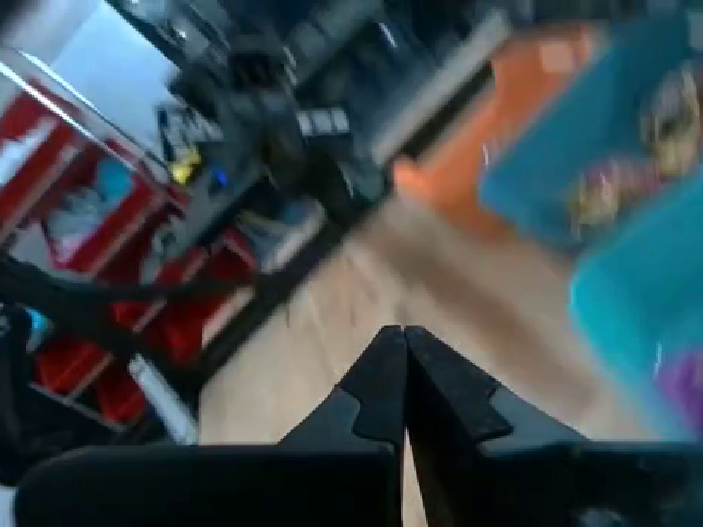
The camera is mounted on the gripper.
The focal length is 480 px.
What is the direct line distance between the spot at pixel (598,417) and the spot at pixel (211,429), in millimetres?
Answer:
Approximately 504 millimetres
How much distance lies between the spot at pixel (82,169) and the spot at pixel (321,192), point to point, in millimetres?
Answer:
Approximately 2145 millimetres
What distance is the spot at pixel (82,169) from the camera at, in millimetres?
Answer:
Approximately 2364 millimetres
Quick one: depth of the spot at pixel (211,429), in millimetres?
Answer:
Approximately 639 millimetres
I need to know: is the spot at pixel (598,417) nearer the camera than the spot at pixel (321,192) is? (yes/no)
Answer:
Yes
distance camera the spot at pixel (334,321)
Report lengths in millimetres.
Answer:
Approximately 582 millimetres
How far is the spot at pixel (489,30) from me, looking through this camera, in millimetres?
Answer:
Approximately 791 millimetres
